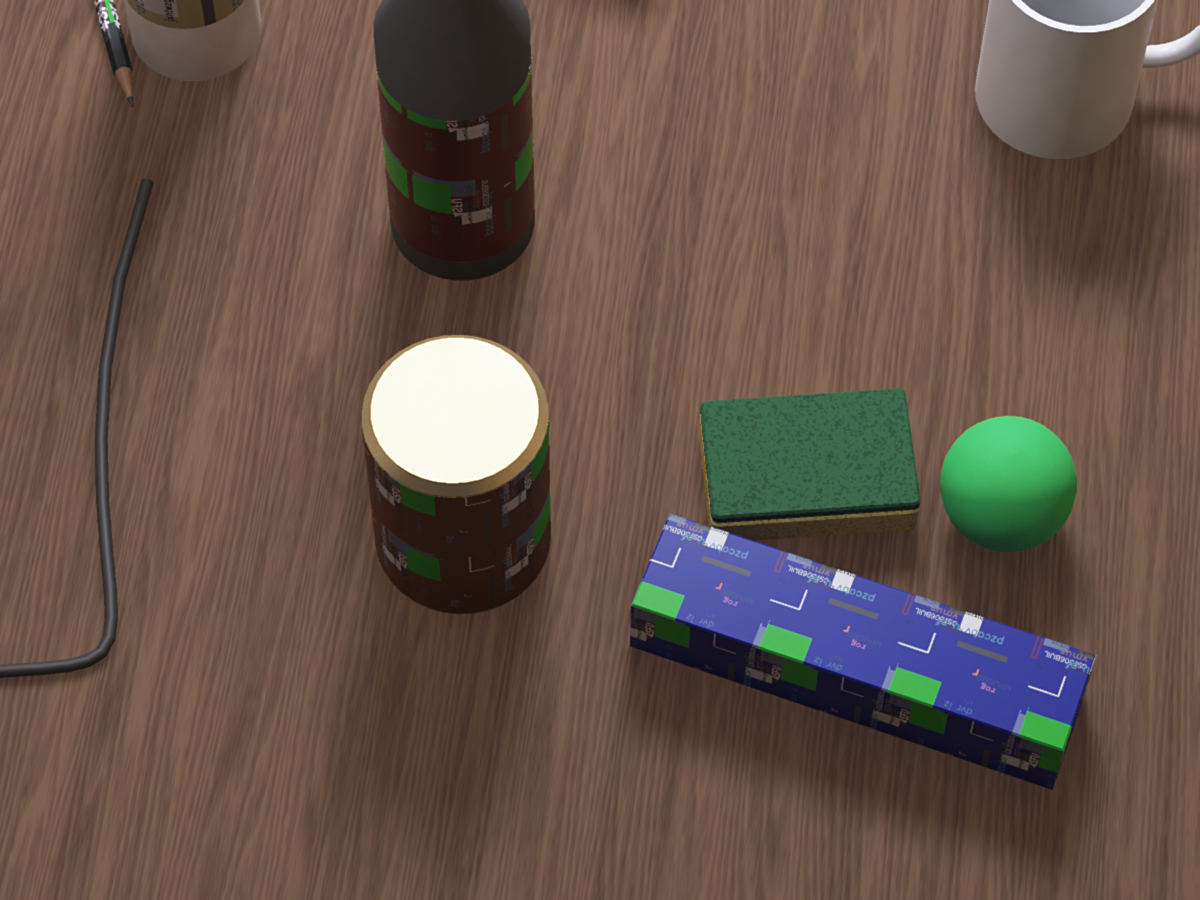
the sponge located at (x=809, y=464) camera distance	146 centimetres
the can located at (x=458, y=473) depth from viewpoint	136 centimetres
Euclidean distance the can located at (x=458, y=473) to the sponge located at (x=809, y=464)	17 centimetres
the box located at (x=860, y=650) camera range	140 centimetres
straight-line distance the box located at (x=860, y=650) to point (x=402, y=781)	19 centimetres
